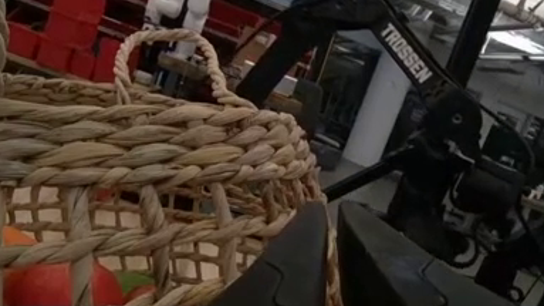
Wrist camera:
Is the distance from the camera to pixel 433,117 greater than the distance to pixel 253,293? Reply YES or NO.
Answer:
YES
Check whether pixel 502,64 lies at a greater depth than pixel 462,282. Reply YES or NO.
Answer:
YES
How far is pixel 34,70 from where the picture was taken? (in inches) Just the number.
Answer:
89.0
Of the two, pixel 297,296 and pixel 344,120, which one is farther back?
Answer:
pixel 344,120
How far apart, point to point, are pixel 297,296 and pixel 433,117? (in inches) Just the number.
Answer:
21.6
